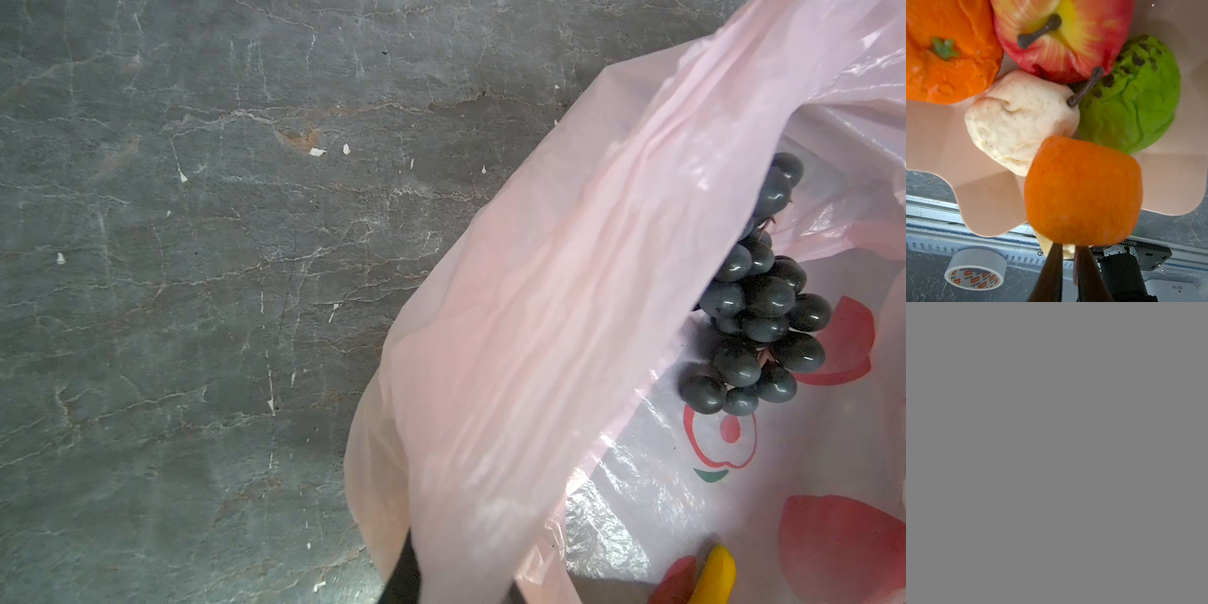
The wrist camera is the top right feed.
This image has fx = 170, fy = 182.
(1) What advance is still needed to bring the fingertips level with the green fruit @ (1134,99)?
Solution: 3.0 centimeters forward.
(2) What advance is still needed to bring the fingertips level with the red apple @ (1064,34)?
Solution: 2.3 centimeters forward.
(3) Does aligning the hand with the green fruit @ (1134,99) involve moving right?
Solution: Yes.
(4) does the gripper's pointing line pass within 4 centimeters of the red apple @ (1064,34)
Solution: No.
